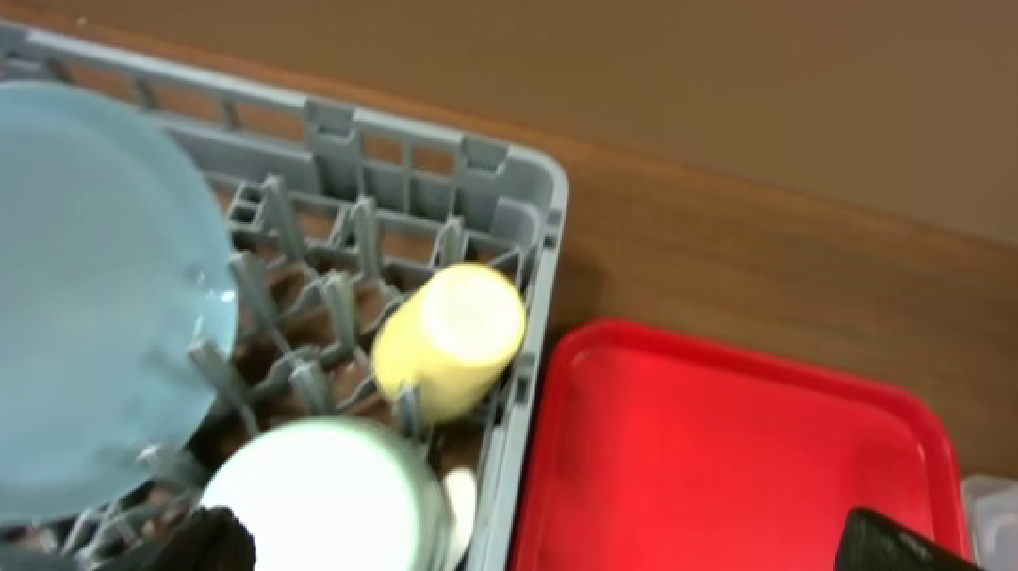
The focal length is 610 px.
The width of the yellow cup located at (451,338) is 3.4 inches.
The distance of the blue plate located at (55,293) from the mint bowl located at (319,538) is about 6.4 inches.
